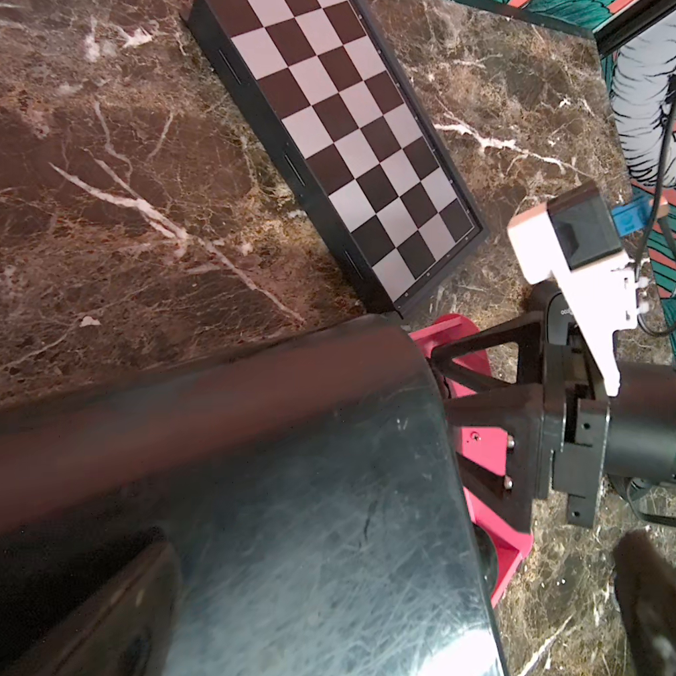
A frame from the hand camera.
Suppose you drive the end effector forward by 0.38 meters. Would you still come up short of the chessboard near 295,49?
no

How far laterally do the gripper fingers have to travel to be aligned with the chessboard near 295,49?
left 6.8 centimeters

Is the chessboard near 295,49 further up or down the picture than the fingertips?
up

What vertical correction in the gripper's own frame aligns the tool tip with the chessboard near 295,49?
up 9.8 centimeters

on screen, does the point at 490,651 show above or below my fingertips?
below

